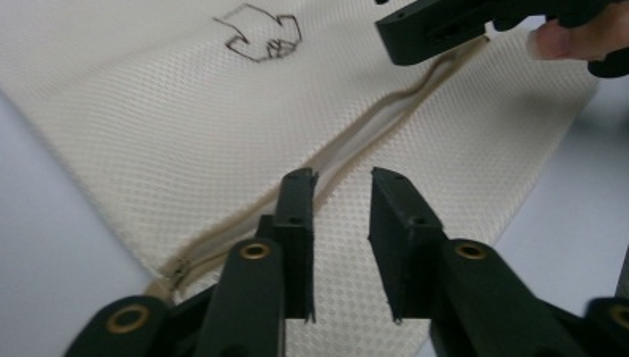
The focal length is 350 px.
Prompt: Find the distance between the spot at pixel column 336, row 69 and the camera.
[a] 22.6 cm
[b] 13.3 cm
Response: a

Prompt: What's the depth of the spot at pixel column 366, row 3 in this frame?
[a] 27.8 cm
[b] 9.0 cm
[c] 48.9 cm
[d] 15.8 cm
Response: a

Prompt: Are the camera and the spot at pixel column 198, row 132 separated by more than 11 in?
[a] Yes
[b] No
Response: b

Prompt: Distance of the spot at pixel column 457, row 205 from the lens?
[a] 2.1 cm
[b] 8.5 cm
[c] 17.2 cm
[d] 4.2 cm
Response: c

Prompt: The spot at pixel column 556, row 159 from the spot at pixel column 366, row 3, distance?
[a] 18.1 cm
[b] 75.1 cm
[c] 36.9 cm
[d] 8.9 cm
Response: a

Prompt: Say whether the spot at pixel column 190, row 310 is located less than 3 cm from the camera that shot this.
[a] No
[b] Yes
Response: a

